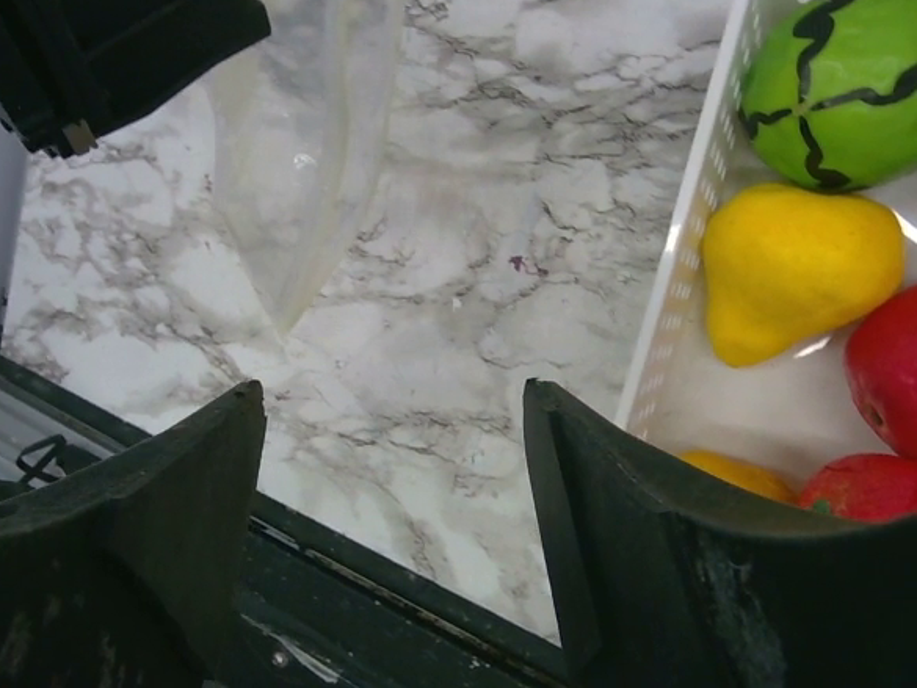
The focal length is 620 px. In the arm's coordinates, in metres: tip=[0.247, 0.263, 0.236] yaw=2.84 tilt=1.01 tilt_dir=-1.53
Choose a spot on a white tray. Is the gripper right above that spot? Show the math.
White tray: pixel (782, 414)
Going straight down, the gripper lands at: (599, 370)
Gap right in the image: about 0.088 m
Gap up in the image: about -0.022 m
Image right, in the arm's axes = (cos(yaw), sin(yaw)) = (cos(2.84), sin(2.84)) = (-0.955, 0.297)
Image up, in the arm's axes = (-sin(yaw), cos(yaw)) = (-0.297, -0.955)
Move = gap right * image right + gap up * image up = 0.088 * (-0.955, 0.297) + (-0.022) * (-0.297, -0.955) = (-0.078, 0.047) m
Target = tip + move = (0.247, 0.263) + (-0.078, 0.047) = (0.169, 0.310) m
Length of the move = sqrt((-0.078)^2 + 0.047^2) = 0.091 m
Lined up (within 0.02 m)? 0.091 >= 0.02, so no
